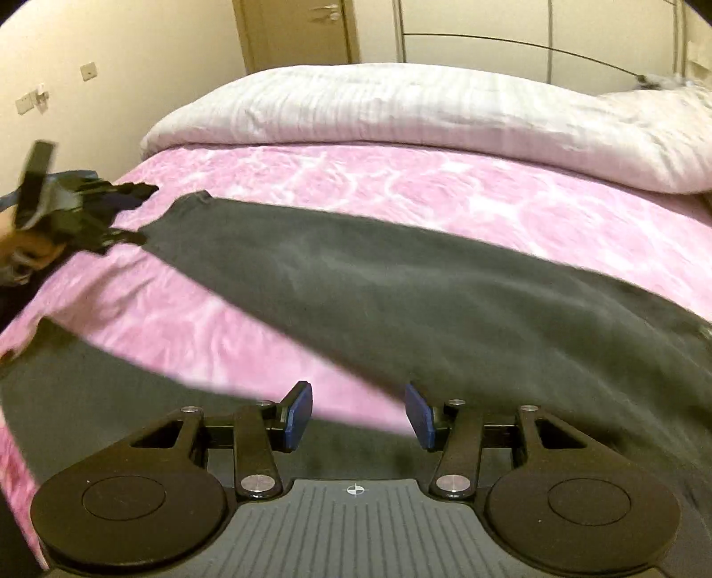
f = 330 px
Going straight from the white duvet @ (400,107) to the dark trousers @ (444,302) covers 47.0 centimetres.
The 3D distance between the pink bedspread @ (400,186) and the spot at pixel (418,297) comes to 25.8 centimetres.
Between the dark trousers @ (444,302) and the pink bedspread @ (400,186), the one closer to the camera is the dark trousers.
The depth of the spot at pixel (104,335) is 31.5 centimetres.
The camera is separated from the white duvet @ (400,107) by 56.3 centimetres.
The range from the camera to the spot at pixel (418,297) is 30.4 centimetres.
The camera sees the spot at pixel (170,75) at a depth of 141.3 centimetres.
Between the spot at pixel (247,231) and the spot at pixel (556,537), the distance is 46.4 centimetres.
